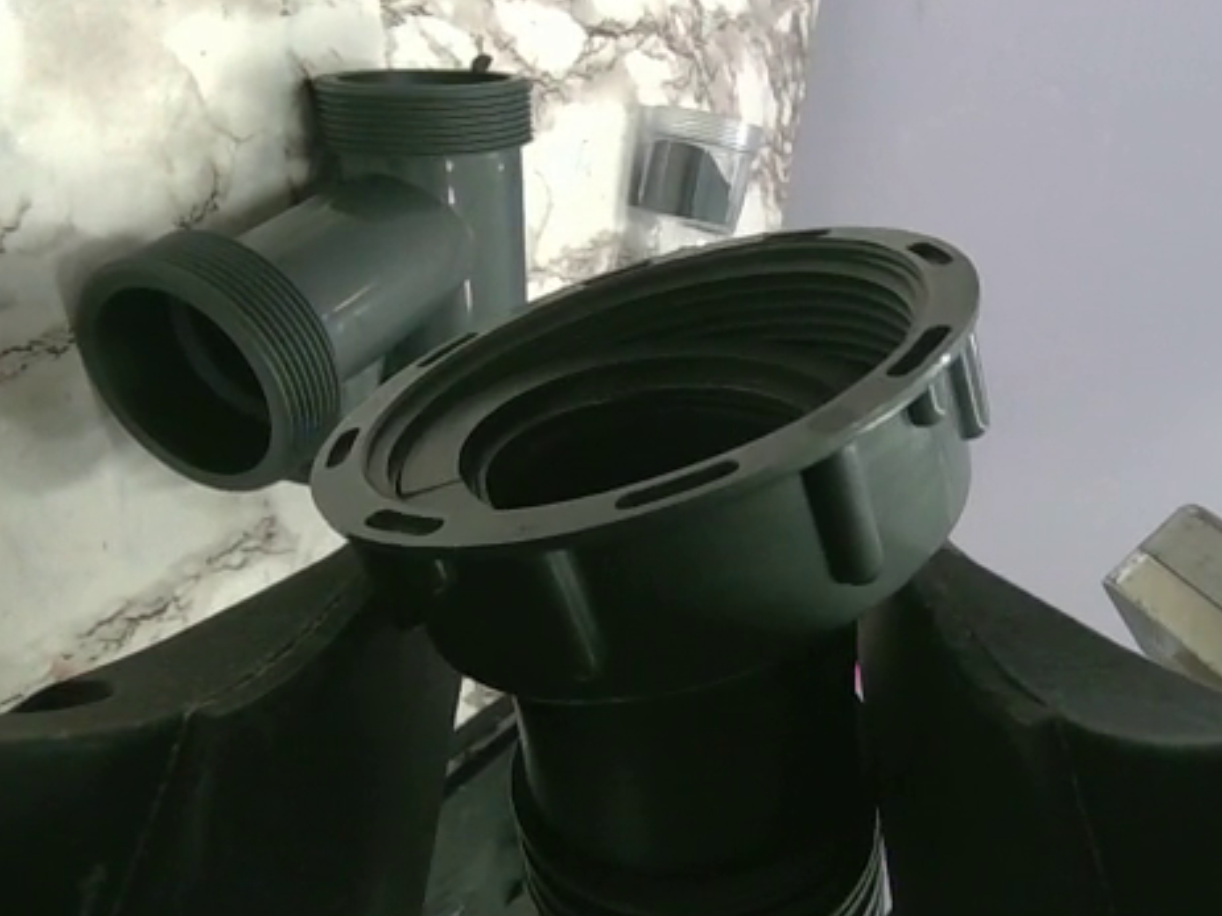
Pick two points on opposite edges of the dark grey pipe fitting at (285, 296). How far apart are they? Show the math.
Physical size ≈ 13.1 cm
Edges: (125, 424), (529, 105)
Apparent size = √((529 − 125)² + (424 − 105)²) = 515 px
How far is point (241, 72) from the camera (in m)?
0.26
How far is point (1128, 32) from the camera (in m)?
0.80
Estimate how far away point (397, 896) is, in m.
0.11
